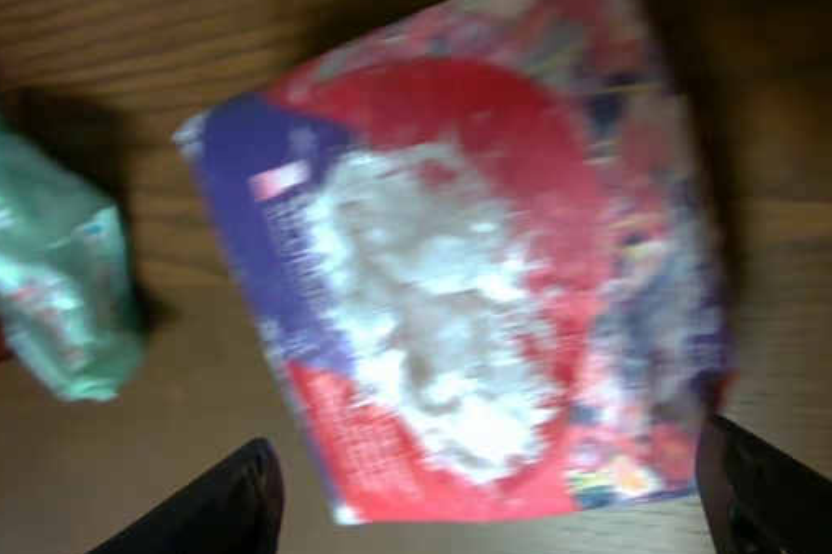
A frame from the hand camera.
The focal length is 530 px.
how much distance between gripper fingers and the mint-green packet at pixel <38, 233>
7.7in.
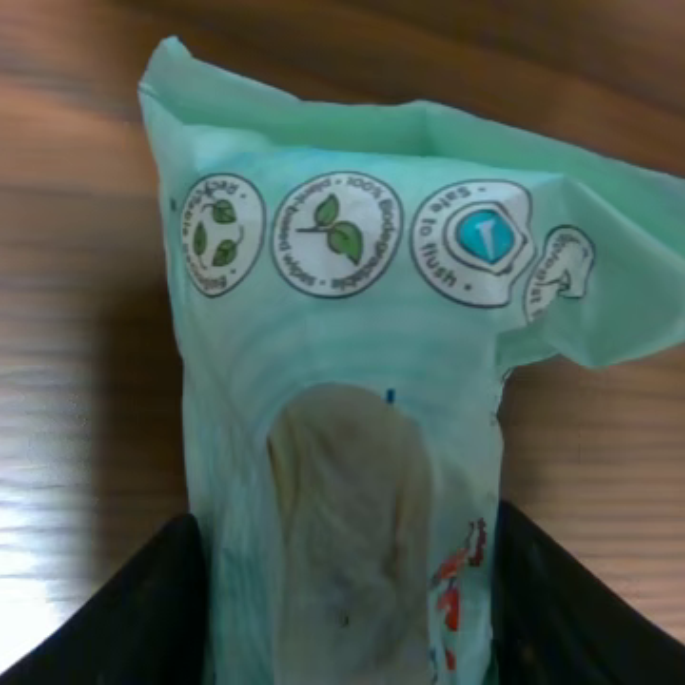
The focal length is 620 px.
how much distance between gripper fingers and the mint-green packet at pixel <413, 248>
2.0in.
